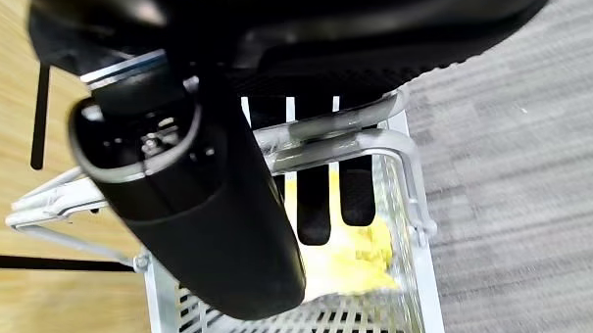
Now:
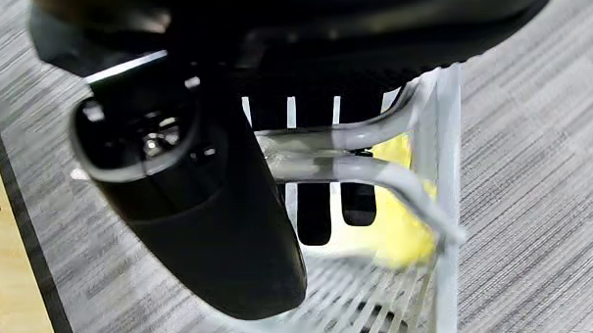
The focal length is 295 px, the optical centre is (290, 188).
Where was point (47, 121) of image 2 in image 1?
hidden
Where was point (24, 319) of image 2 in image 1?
hidden
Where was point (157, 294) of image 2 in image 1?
hidden
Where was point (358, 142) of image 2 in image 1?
moved
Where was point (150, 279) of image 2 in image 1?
hidden
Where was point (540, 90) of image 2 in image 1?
out of view
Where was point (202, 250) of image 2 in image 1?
on the gripper
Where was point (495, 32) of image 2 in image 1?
on the gripper
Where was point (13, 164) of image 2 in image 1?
hidden
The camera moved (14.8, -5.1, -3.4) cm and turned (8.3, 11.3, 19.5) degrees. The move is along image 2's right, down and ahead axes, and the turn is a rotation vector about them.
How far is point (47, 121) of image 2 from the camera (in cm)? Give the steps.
Match in image 1: hidden, so can't triangulate
Estimated depth: about 97.5 cm
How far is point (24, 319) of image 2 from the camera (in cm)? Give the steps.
Match in image 1: hidden, so can't triangulate
Estimated depth: about 62.9 cm
